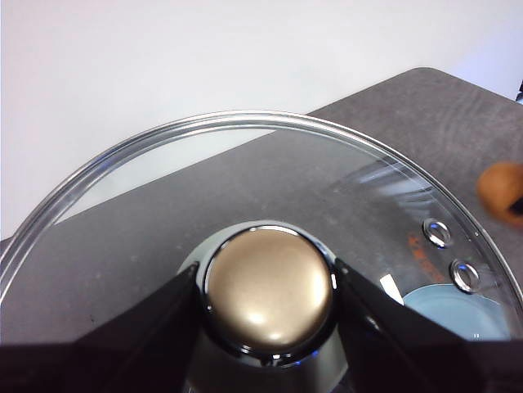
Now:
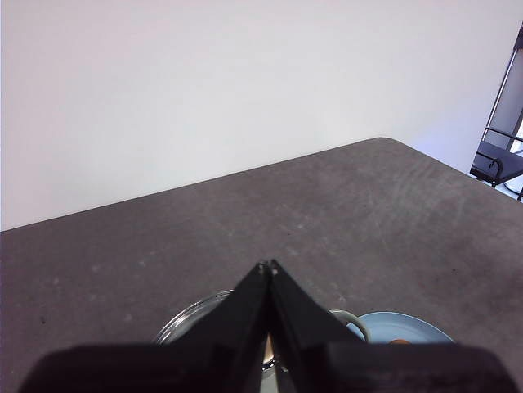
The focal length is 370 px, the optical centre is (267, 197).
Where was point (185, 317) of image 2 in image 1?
hidden
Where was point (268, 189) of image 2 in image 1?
[298, 149]
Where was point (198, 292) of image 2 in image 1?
hidden
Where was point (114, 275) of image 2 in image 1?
[154, 264]
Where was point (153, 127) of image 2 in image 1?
[168, 101]
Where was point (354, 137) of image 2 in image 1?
[388, 73]
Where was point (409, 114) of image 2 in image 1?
[451, 36]
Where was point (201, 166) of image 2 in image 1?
[225, 133]
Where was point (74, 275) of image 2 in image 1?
[116, 268]
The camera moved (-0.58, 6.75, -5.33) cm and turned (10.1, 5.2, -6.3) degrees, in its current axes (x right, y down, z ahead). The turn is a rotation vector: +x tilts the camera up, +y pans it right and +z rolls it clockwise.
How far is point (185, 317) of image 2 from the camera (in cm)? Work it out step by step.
In image 1: hidden, so can't triangulate
Estimated depth ≈ 43.2 cm
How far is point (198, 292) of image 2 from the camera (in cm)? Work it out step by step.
In image 1: hidden, so can't triangulate
Estimated depth ≈ 64.0 cm
